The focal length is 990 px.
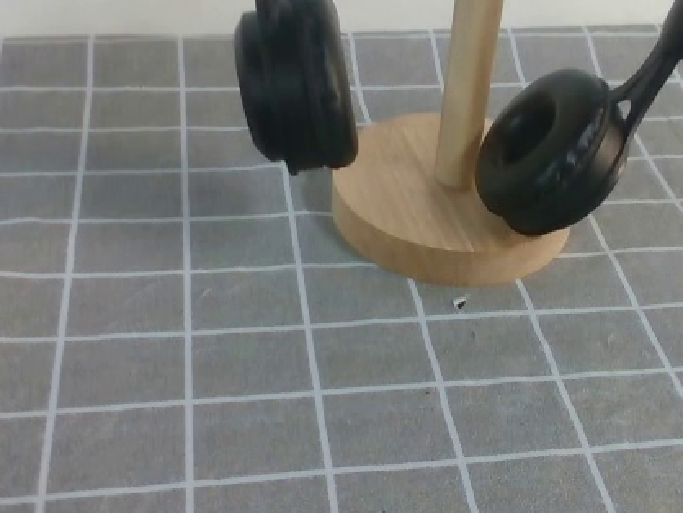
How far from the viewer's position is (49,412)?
1.335 feet

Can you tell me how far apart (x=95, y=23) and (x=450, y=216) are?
271 millimetres

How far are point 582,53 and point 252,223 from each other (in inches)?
10.77

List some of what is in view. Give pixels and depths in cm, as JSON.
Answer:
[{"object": "headphones", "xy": [551, 149], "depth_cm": 43.2}, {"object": "stand", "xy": [428, 234], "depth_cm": 47.0}]

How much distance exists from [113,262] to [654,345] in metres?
0.256

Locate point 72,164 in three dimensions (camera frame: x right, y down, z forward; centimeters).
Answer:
(-14.1, -4.8, 54.5)

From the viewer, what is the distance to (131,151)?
555 mm

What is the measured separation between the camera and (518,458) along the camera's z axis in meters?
0.393

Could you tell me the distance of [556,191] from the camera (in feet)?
1.422

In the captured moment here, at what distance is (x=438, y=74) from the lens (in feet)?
2.020

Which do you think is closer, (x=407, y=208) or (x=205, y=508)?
(x=205, y=508)

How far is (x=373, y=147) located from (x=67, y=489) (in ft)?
0.796

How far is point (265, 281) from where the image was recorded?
473 millimetres

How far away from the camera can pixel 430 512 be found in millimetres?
368

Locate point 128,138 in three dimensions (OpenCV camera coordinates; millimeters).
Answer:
(-116, -65, 564)

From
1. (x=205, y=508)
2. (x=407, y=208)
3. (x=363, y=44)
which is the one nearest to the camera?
(x=205, y=508)

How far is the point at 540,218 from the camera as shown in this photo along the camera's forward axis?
0.449 m

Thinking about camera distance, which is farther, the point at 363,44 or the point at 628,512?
the point at 363,44
